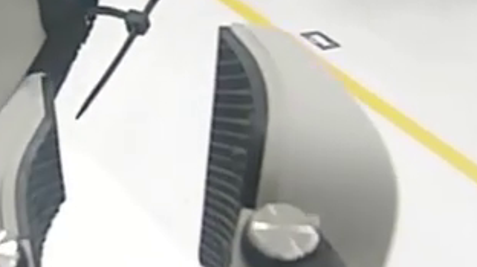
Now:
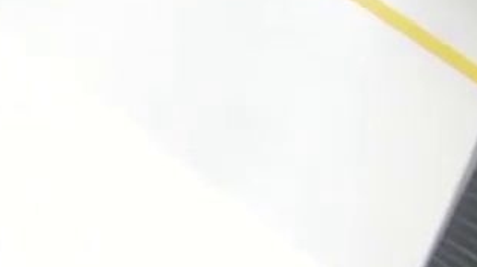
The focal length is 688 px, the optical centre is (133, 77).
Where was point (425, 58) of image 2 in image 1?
out of view
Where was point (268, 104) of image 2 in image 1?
out of view
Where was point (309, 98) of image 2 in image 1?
out of view
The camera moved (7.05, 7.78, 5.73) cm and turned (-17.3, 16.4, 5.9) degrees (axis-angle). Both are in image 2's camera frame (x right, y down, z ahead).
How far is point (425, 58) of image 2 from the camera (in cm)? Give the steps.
Same point in image 1: out of view, so can't triangulate
Depth ≈ 190.6 cm
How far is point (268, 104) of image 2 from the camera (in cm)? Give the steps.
Same point in image 1: out of view, so can't triangulate
Depth ≈ 153.0 cm
